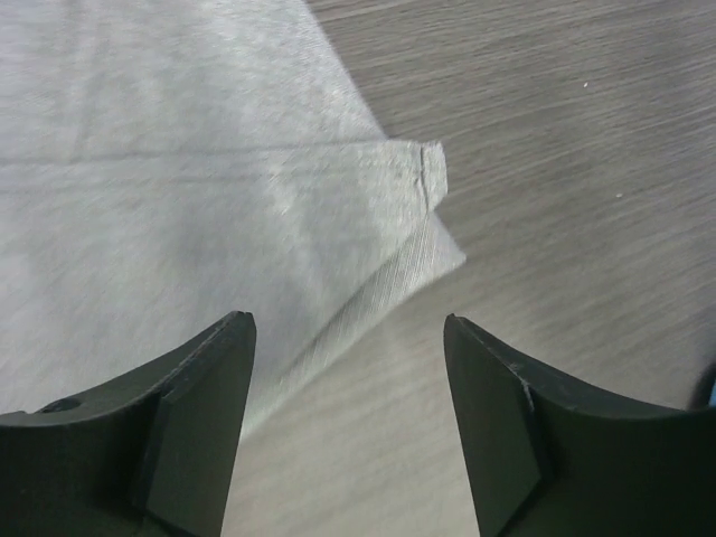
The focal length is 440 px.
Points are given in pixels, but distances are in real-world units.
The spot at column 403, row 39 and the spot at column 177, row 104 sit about 11 centimetres from each other.
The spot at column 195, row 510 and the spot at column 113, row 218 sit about 12 centimetres from each other.
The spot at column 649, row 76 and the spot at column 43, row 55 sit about 30 centimetres from each other.
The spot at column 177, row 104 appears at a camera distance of 17 centimetres.
